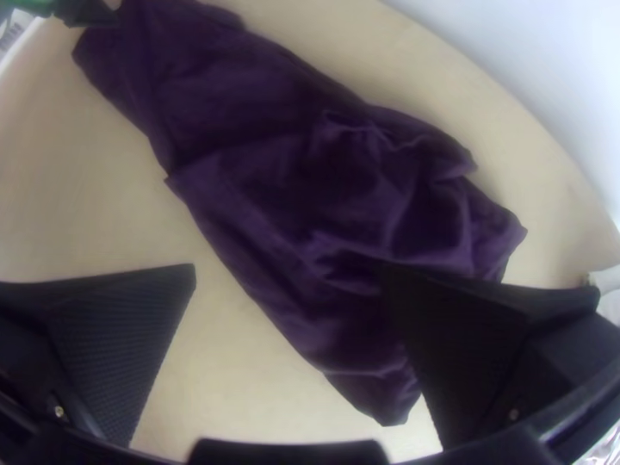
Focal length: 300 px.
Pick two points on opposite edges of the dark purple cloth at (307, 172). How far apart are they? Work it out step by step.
Real size ≈ 18.2 cm
Edge pixels: (216, 251), (382, 108)
Size in pixels = √((382 - 216)² + (251 - 108)²) = 219 px
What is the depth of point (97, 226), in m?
0.265
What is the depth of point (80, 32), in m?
0.337
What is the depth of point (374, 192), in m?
0.199
